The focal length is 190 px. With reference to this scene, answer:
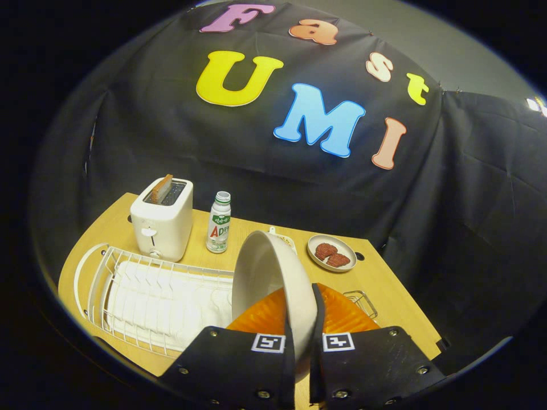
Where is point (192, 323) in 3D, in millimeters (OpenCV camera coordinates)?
(-178, 263, 274)

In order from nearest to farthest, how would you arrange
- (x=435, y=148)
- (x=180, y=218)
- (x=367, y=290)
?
(x=180, y=218)
(x=367, y=290)
(x=435, y=148)

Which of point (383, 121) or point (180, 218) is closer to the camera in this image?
point (180, 218)

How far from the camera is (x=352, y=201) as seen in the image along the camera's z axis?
830mm

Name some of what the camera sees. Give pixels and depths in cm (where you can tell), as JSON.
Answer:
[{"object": "small bottle", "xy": [218, 222], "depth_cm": 43.7}, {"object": "plate", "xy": [272, 284]}, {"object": "light wooden table", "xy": [387, 290], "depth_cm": 46.4}, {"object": "small dish", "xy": [331, 252], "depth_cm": 58.8}, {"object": "white toaster", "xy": [162, 219], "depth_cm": 33.4}, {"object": "white wire dish rack", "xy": [124, 273]}]

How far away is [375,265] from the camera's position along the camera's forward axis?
1.944 ft

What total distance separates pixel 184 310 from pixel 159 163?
571 mm

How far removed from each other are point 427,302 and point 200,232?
1.127 metres

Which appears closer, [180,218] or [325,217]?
[180,218]

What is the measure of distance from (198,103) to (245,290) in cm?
64.9

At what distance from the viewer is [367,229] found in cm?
93.9

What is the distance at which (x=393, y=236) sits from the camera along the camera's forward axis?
923 millimetres

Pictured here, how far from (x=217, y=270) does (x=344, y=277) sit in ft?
1.243

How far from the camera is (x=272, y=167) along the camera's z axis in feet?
2.290

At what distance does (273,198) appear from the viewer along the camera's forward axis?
2.501 feet

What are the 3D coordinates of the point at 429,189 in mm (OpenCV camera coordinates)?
(827, -107, 741)

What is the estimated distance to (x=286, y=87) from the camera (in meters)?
0.545

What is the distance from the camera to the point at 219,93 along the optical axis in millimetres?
522
